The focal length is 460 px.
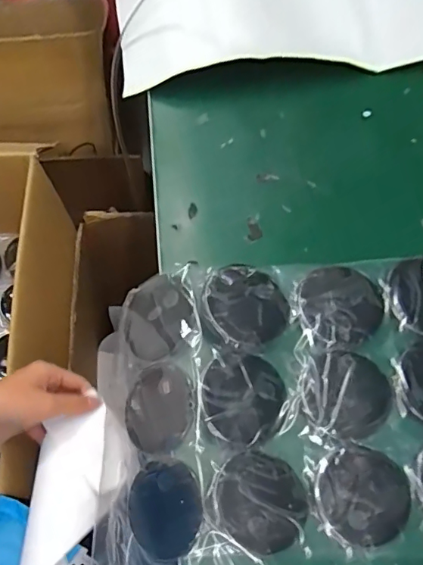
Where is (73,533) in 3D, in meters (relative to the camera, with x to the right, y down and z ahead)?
(-0.126, 0.229, 0.369)

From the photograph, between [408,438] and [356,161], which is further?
[356,161]

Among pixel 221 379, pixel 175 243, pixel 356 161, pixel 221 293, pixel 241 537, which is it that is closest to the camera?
pixel 241 537

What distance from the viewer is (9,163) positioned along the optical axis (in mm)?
671

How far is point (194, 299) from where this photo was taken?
0.403 m

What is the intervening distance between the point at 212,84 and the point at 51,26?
563 mm

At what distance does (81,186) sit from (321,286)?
28.70 inches

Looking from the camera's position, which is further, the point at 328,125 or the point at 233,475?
the point at 328,125

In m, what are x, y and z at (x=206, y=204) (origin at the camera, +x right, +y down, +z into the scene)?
(-0.008, -0.066, 0.483)

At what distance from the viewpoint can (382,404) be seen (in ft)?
1.268

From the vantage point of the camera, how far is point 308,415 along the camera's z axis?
1.227 ft

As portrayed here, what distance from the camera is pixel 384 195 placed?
0.509 meters

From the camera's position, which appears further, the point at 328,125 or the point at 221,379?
the point at 328,125

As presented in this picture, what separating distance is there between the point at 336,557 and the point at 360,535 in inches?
1.04

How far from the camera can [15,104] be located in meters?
0.987

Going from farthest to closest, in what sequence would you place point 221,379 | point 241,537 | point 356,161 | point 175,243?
point 356,161, point 175,243, point 221,379, point 241,537

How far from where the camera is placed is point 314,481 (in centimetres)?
34.6

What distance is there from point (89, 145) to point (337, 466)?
0.869 metres

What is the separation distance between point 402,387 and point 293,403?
95mm

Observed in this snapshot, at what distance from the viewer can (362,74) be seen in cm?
58.3

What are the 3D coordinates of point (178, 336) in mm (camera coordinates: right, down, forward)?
(-28, 48, 382)

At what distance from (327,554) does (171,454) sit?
0.141 metres

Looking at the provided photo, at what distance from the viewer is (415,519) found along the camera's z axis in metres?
0.343
